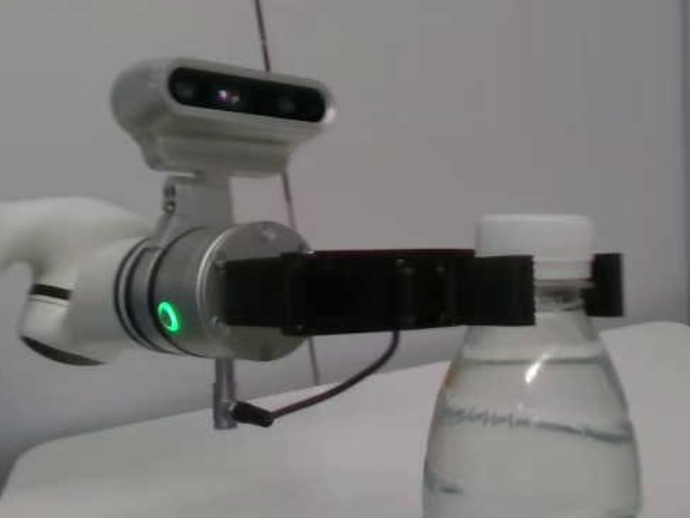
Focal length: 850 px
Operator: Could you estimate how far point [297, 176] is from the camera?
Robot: Roughly 0.739 m.
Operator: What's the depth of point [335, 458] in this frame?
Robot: Approximately 0.647 m.
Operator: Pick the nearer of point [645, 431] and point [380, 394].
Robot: Point [645, 431], by the look of it.
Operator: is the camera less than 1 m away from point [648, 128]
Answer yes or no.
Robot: Yes.
